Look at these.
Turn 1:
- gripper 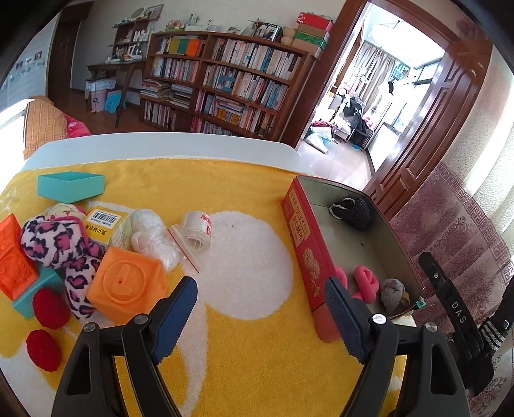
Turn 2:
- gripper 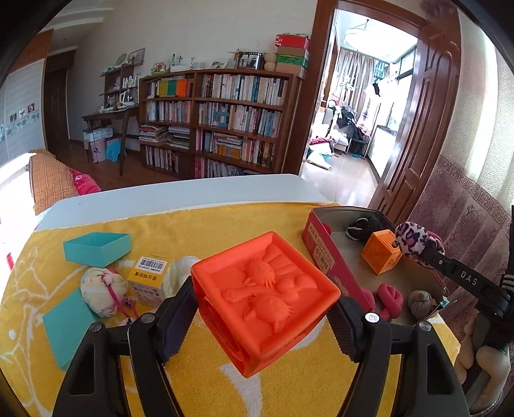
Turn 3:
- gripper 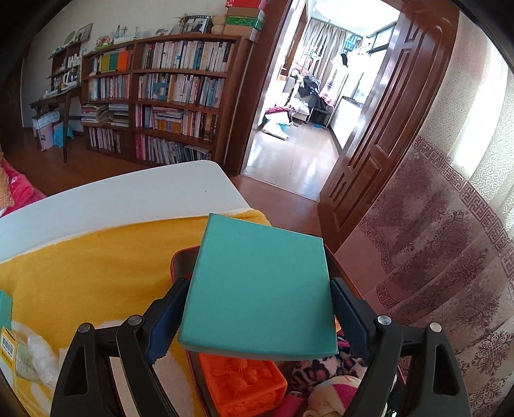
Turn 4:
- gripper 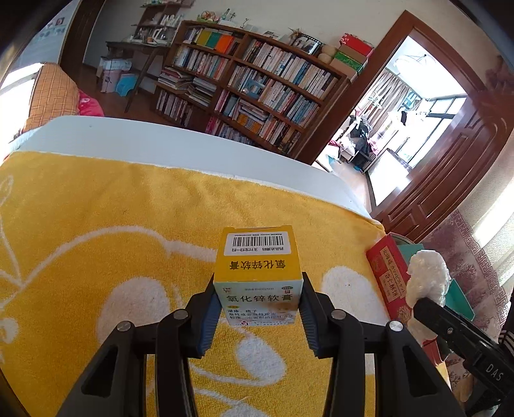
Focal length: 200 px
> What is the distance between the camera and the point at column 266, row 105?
Around 1.291 meters.
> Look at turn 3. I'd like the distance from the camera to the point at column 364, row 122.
Around 1.058 meters.
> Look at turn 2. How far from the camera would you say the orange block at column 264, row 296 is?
Around 0.086 meters.
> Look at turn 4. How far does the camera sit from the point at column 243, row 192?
Around 0.269 meters.
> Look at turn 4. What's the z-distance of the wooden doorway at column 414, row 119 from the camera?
Around 2.035 meters.
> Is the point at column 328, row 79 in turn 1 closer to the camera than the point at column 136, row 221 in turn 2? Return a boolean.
False
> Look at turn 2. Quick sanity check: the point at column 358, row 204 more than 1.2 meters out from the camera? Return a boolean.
True
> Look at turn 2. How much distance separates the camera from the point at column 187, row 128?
Around 1.582 meters.
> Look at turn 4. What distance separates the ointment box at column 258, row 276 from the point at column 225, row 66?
Around 1.766 meters.
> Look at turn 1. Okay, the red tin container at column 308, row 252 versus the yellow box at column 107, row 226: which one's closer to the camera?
The yellow box.
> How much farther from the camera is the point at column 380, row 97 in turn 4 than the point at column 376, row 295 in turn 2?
2.623 meters.
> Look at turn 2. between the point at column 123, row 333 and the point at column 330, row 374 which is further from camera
The point at column 330, row 374.
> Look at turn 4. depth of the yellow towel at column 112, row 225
Around 0.147 meters.
